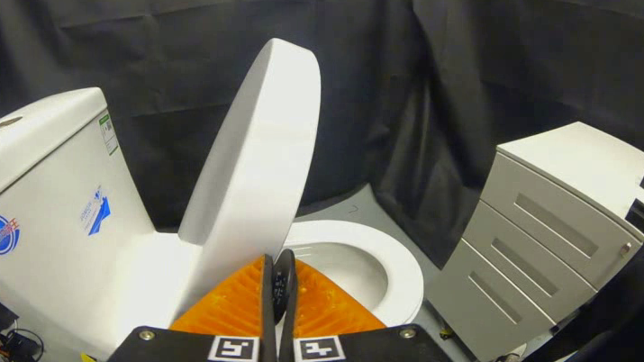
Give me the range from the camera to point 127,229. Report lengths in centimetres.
37.4 centimetres or so.
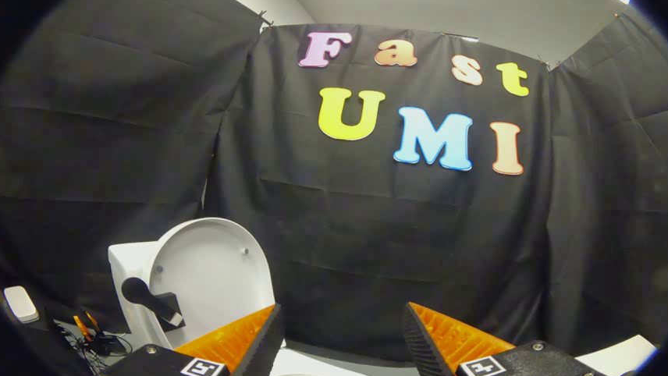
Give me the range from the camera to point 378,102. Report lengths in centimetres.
119.6 centimetres or so.
